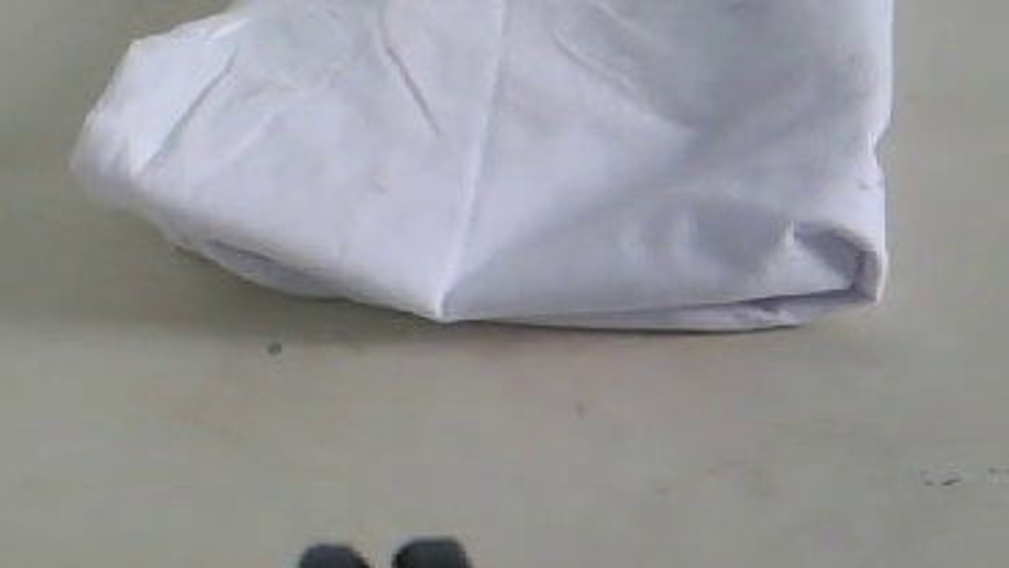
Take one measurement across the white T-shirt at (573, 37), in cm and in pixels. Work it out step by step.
Real size ≈ 21.4 cm
Endpoints: (147, 37), (891, 37)
Size in pixels = 891 - 147 = 744 px
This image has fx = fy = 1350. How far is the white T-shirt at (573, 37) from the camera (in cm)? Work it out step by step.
Depth = focal length * real size / size in pixels = 1350 * 21.4 / 744 = 38.8 cm
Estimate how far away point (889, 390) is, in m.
0.34
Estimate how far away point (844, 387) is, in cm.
34.2
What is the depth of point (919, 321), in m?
0.36
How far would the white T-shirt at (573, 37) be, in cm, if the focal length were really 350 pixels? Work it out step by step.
Depth = focal length * real size / size in pixels = 350 * 21.4 / 744 = 10.1 cm
